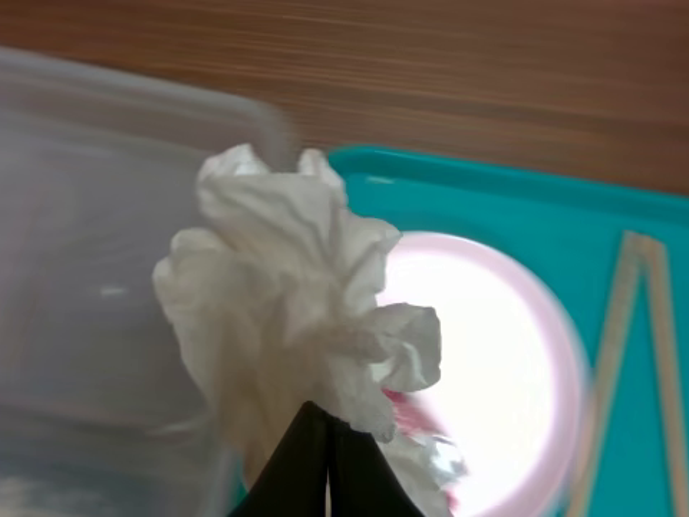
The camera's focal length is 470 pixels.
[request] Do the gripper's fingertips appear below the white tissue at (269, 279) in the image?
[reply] yes
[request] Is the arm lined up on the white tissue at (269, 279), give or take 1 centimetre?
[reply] no
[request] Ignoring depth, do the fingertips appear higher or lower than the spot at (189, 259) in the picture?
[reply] lower
